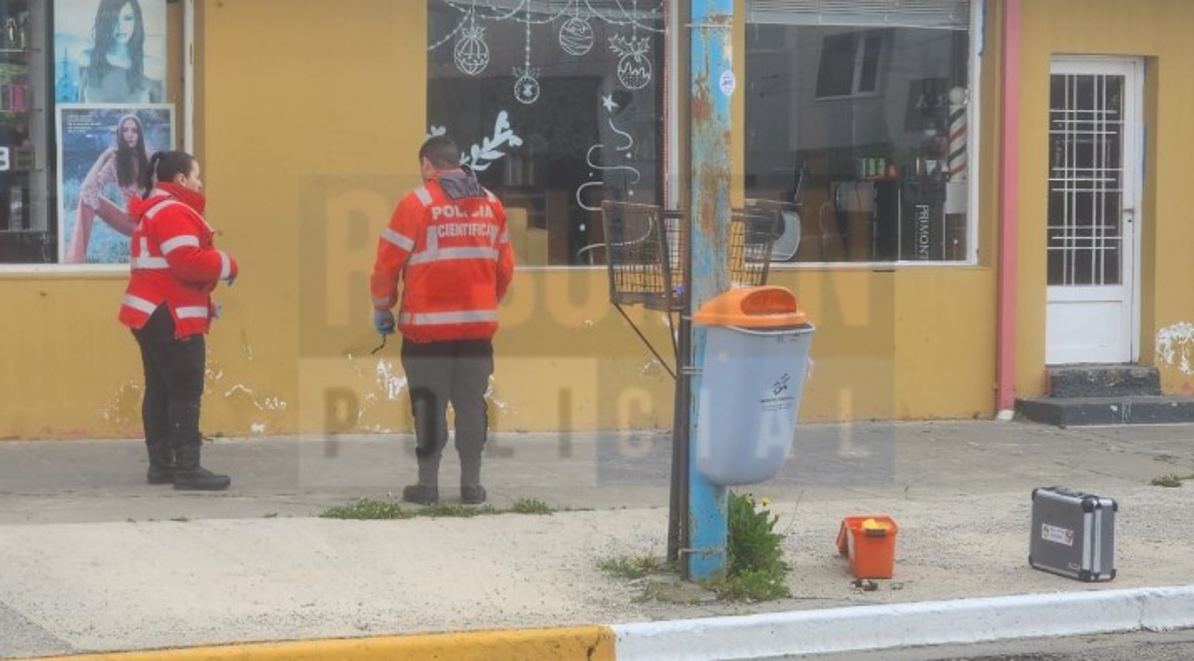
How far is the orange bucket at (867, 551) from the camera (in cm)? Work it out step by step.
Endpoints: (867, 514), (867, 580)
Real size ~ 27.5 cm
Size in pixels = 580 - 514 = 66 px
Focal length ~ 3450 px
Distance = focal length * real size / size in pixels = 3450 * 27.5 / 66 = 1437.5 cm
